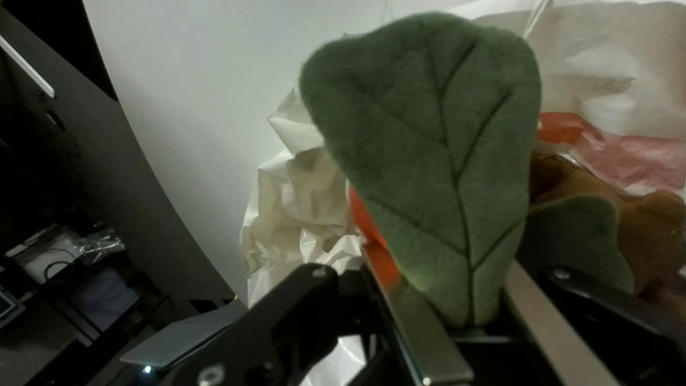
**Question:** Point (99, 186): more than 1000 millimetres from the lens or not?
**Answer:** Yes.

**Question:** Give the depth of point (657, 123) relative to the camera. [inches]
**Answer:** The camera is 6.1 inches from point (657, 123).

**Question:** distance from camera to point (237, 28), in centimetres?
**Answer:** It's 23.4 centimetres away.

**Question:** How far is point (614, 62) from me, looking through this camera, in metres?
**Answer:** Looks like 0.154 metres.

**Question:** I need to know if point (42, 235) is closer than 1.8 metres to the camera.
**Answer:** No.

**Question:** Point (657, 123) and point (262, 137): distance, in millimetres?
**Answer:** 221 millimetres or so.

